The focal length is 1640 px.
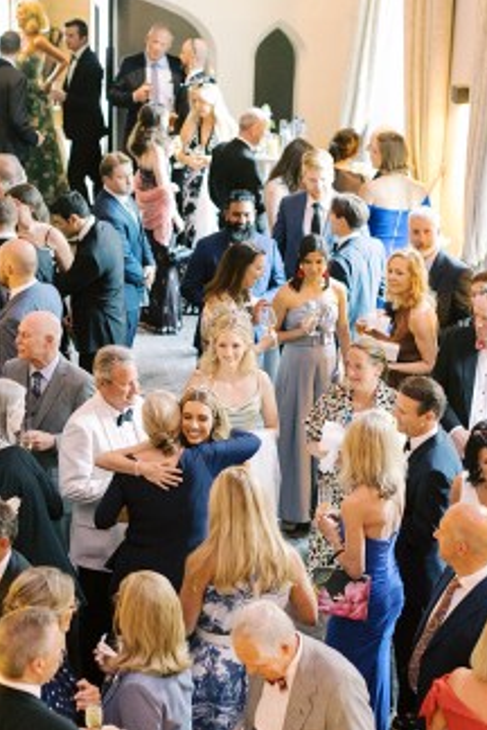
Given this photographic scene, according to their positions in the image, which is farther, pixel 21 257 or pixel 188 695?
pixel 21 257

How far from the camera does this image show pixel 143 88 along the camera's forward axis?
14151 millimetres

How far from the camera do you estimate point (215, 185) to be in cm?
1155

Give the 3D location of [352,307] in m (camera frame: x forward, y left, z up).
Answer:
(9.66, -0.64, 0.34)

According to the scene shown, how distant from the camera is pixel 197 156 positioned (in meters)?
12.7

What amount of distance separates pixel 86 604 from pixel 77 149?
28.9ft

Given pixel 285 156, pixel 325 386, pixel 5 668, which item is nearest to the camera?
pixel 5 668

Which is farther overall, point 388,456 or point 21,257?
point 21,257

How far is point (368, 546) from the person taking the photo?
634 cm

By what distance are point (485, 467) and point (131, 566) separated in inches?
57.3

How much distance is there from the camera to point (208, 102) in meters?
12.9

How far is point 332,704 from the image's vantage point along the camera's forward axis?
4.99 meters

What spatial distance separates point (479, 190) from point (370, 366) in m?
3.95

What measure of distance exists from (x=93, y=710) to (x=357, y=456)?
5.27ft

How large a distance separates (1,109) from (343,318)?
5.21 metres

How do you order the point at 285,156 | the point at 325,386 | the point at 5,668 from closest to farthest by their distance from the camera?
the point at 5,668
the point at 325,386
the point at 285,156

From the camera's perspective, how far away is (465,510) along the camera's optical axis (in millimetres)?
5624

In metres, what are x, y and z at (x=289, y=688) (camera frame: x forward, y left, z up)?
(5.01, -0.14, -1.00)

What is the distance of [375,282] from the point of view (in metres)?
9.82

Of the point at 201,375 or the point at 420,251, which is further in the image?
the point at 420,251

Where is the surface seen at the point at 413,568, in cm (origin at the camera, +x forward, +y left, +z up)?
(707, -74, -88)

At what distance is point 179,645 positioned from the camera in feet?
17.1

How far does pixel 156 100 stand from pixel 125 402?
7766mm
